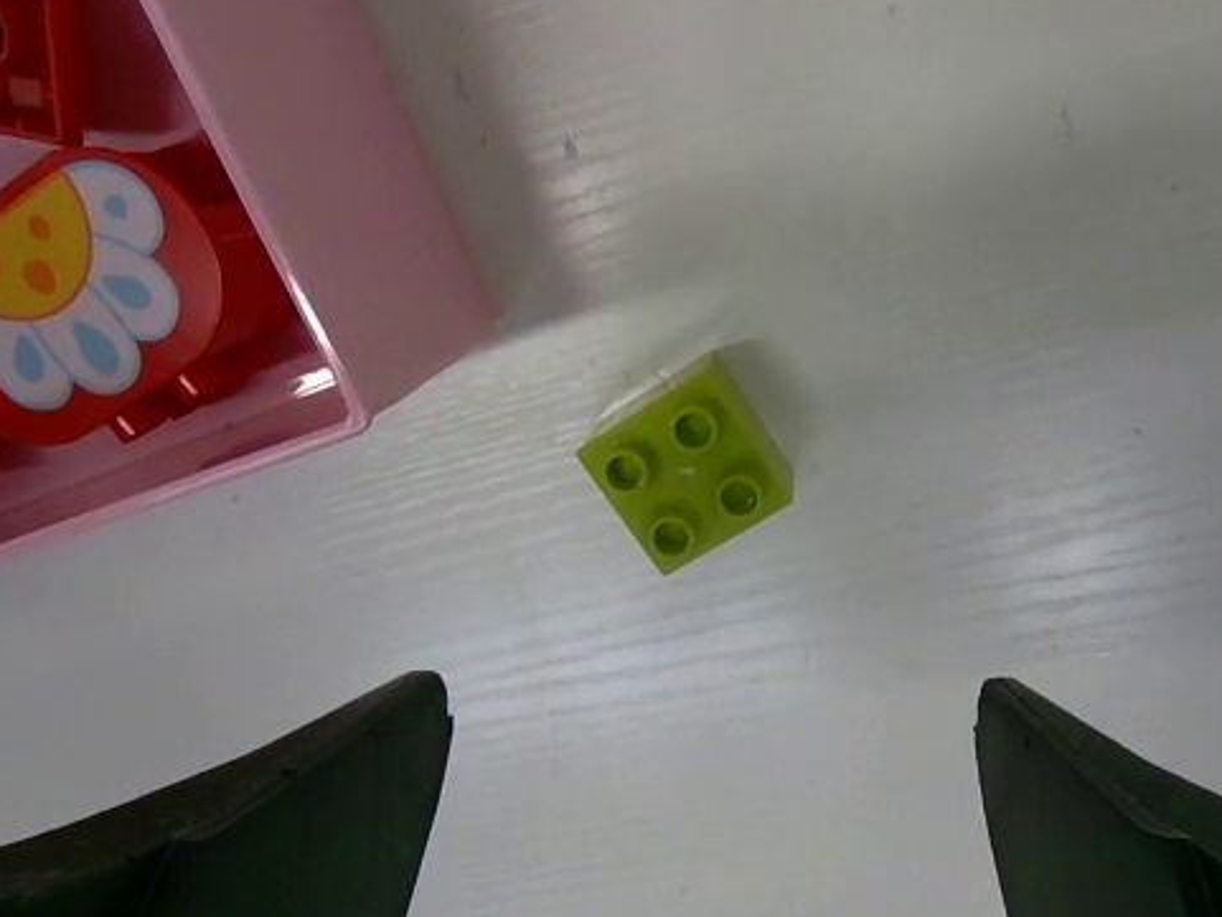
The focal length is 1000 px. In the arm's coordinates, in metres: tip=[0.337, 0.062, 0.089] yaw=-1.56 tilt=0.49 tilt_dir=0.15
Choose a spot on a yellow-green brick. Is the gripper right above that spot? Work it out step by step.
Yellow-green brick: pixel (687, 468)
Where the gripper would land: (748, 523)
Gap right in the image ≈ -0.011 m
Gap up in the image ≈ 0.017 m
Image right, in the arm's axes = (cos(yaw), sin(yaw)) = (cos(-1.56), sin(-1.56)) = (0.011, -1.000)
Image up, in the arm's axes = (-sin(yaw), cos(yaw)) = (1.000, 0.011)
Move = gap right × image right + gap up × image up = -0.011 × (0.011, -1.000) + 0.017 × (1.000, 0.011) = (0.017, 0.011) m
Goal = tip + move = (0.337, 0.062) + (0.017, 0.011) = (0.354, 0.073) m
Length of the move = √(0.017² + 0.011²) = 0.02025 m
Lined up (within 0.02 m)? 0.02025 ≥ 0.02, so no
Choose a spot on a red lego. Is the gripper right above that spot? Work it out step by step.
Red lego: pixel (110, 295)
Where the gripper would land: (748, 523)
Gap right in the image ≈ -0.107 m
Gap up in the image ≈ 0.053 m
Image right, in the arm's axes = (cos(yaw), sin(yaw)) = (cos(-1.56), sin(-1.56)) = (0.011, -1.000)
Image up, in the arm's axes = (-sin(yaw), cos(yaw)) = (1.000, 0.011)
Move = gap right × image right + gap up × image up = -0.107 × (0.011, -1.000) + 0.053 × (1.000, 0.011) = (0.052, 0.108) m
Goal = tip + move = (0.337, 0.062) + (0.052, 0.108) = (0.389, 0.170) m
Length of the move = √(0.052² + 0.108²) = 0.120 m
Lined up (within 0.02 m)? 0.120 ≥ 0.02, so no
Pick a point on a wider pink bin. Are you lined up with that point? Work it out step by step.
Wider pink bin: pixel (257, 57)
Where the gripper would land: (748, 523)
Gap right in the image ≈ -0.065 m
Gap up in the image ≈ 0.088 m
Image right, in the arm's axes = (cos(yaw), sin(yaw)) = (cos(-1.56), sin(-1.56)) = (0.011, -1.000)
Image up, in the arm's axes = (-sin(yaw), cos(yaw)) = (1.000, 0.011)
Move = gap right × image right + gap up × image up = -0.065 × (0.011, -1.000) + 0.088 × (1.000, 0.011) = (0.087, 0.066) m
Goal = tip + move = (0.337, 0.062) + (0.087, 0.066) = (0.424, 0.128) m
Length of the move = √(0.087² + 0.066²) = 0.109 m
Lined up (within 0.02 m)? 0.109 ≥ 0.02, so no
